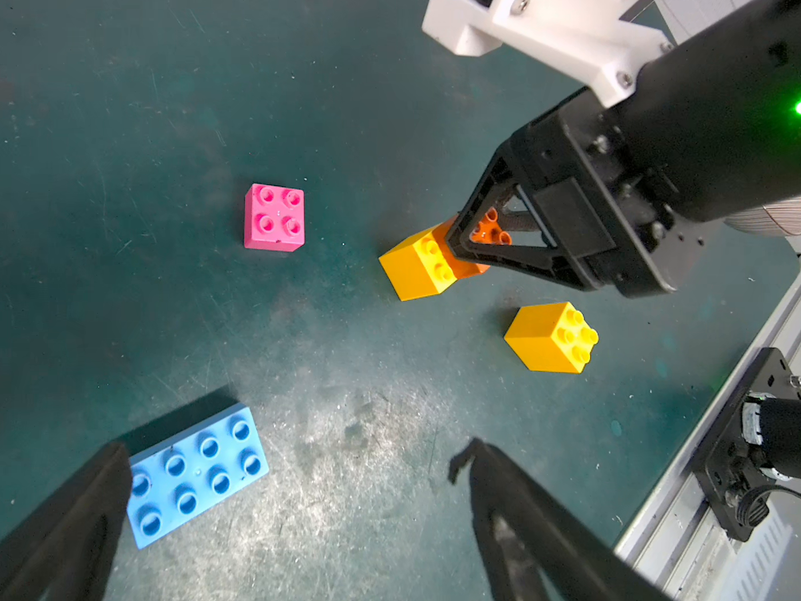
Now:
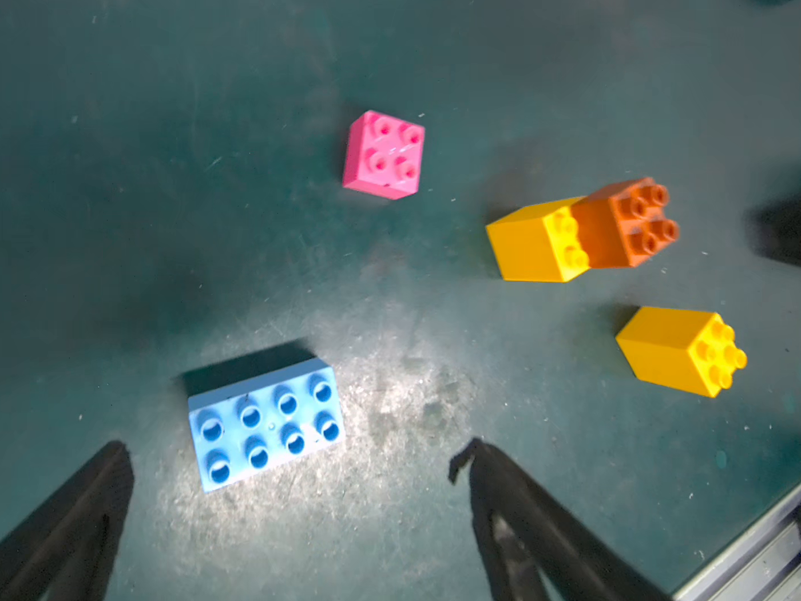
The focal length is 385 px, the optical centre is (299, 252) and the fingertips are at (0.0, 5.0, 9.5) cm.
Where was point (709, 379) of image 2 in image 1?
[573, 358]
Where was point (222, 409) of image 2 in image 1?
[149, 464]
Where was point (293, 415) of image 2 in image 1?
[216, 457]
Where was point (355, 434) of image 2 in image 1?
[284, 468]
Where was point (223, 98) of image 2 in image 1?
[129, 189]
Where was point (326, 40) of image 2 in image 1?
[215, 130]
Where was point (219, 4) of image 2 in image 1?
[118, 114]
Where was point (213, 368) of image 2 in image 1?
[141, 429]
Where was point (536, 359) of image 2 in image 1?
[439, 368]
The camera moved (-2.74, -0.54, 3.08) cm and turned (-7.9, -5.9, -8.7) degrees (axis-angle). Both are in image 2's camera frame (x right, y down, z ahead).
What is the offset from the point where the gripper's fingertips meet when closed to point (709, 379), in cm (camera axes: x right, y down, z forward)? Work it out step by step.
In image 1: (573, 358)
Lens distortion: small
Without the rotation = (573, 358) rotated by (7.9, 5.9, 8.7) degrees = (609, 353)
Shift in x = 609 - 709 = -100 px
Pixels from centre = 609 - 299 = 310 px
Depth = (focal length × move right - pixels from centre × move ahead) / shift = (385 × (-2.74) - 310 × 3.08) / (-100) = (-1054.9 - 954.8) / (-100) = -2009.7 / (-100) = 20.1 cm
Right of the camera ≈ 21.4 cm
Down from the camera ≈ 6.2 cm
From the fingertips = (right, down, depth) - fingertips = (21.4, 6.2, 20.1) - (0.0, 5.0, 9.5) = (21.4, 1.2, 10.6) cm
Would the fingertips close on that exact spot? no
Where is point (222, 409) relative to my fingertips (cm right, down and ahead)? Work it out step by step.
In image 1: (149, 464)
Lens distortion: small
Without the rotation = (149, 464) rotated by (7.9, 5.9, 8.7) degrees = (177, 374)
Shift in x = 177 - 222 = -45 px
Pixels from centre = 177 - 299 = -122 px
Depth = (focal length × move right - pixels from centre × move ahead) / shift = (385 × (-2.74) - (-122) × 3.08) / (-45) = (-1054.9 - (-375.76)) / (-45) = -679.14 / (-45) = 15.1 cm
Right of the camera ≈ -3.0 cm
Down from the camera ≈ 5.7 cm
From the fingertips = (right, down, depth) - fingertips = (-3.0, 5.7, 15.1) - (0.0, 5.0, 9.5) = (-3.0, 0.7, 5.6) cm
Would the fingertips close on that exact spot? no
